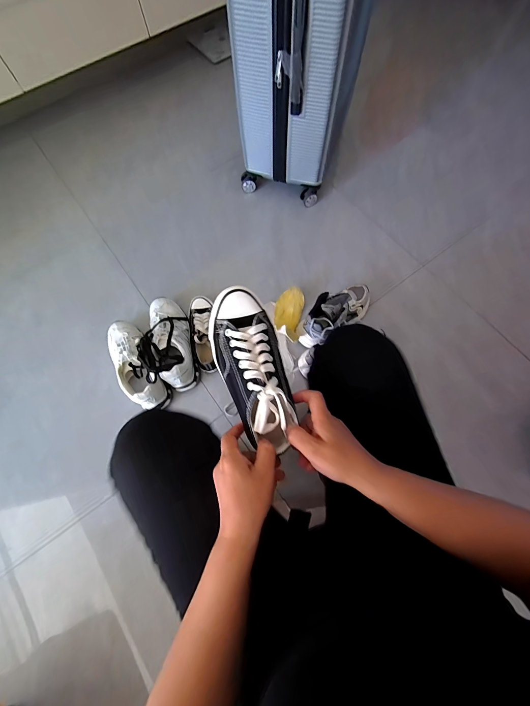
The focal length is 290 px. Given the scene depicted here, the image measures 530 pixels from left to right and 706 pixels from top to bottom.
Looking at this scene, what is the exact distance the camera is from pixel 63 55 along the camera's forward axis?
1.044 metres

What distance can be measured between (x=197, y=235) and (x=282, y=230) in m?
0.308

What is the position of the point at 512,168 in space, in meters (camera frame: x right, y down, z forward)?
(0.959, -0.716, 1.124)

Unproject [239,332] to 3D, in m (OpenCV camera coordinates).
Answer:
(-0.034, -0.028, 0.396)

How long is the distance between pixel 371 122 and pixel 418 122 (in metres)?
0.240

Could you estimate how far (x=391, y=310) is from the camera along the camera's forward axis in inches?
36.09

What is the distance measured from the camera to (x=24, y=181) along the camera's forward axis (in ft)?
3.967

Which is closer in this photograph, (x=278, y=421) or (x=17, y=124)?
(x=278, y=421)

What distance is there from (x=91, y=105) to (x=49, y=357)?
3.836 ft

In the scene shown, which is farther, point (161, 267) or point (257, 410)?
point (161, 267)

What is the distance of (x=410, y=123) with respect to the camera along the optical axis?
1.450m

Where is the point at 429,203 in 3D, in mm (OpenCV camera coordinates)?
(622, -565, 1098)

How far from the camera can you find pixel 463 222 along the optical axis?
1.128 meters

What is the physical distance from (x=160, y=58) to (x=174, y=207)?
85.8 centimetres

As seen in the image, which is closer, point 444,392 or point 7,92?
point 444,392

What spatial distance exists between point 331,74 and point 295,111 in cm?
12.1

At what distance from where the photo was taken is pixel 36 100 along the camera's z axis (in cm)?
115.3

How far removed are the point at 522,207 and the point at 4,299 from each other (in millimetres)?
1882

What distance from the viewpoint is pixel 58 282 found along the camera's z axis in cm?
96.4

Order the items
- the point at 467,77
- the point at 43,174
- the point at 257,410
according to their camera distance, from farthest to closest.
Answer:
the point at 467,77, the point at 43,174, the point at 257,410

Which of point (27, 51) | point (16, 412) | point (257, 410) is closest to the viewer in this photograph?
point (257, 410)

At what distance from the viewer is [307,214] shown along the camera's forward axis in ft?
3.569

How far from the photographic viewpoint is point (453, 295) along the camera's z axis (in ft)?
3.253
